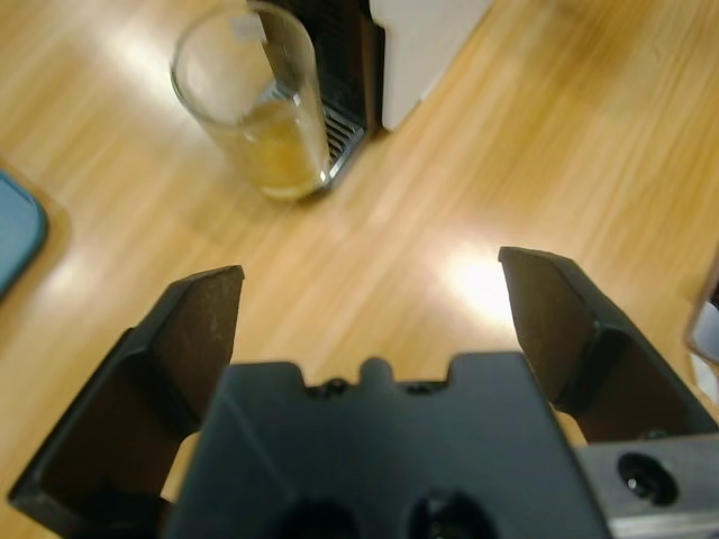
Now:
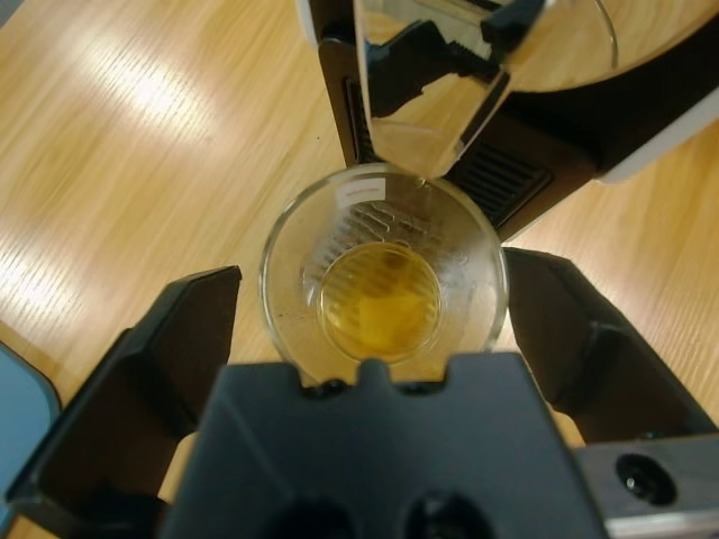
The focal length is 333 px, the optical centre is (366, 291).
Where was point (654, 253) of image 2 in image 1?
[503, 153]
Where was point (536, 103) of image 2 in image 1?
out of view
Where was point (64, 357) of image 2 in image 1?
[56, 193]
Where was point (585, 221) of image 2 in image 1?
[455, 128]
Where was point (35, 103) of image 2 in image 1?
[61, 21]
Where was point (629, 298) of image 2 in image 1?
[480, 183]
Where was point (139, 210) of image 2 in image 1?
[125, 96]
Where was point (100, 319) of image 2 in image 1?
[86, 168]
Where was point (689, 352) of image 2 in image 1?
[521, 224]
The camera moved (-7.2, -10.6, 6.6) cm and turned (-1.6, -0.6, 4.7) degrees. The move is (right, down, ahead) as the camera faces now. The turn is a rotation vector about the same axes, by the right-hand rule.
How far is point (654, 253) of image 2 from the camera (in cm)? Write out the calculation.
In image 1: (503, 153)
Lens distortion: small
Without the rotation = (503, 153) rotated by (1.6, 0.6, -4.7) degrees = (496, 130)
Parallax in x = 496 − 654 = -158 px
Pixels from centre = 496 − 366 = 130 px
Depth = (focal length × move right − pixels from centre × move ahead) / parallax = (333 × (-7.2) − 130 × 6.6) / (-158) = (-2397.6 − 858) / (-158) = -3255.6 / (-158) = 20.6 cm
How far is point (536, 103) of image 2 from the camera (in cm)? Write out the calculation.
In image 1: out of view, so can't triangulate
Estimated depth ≈ 8.0 cm
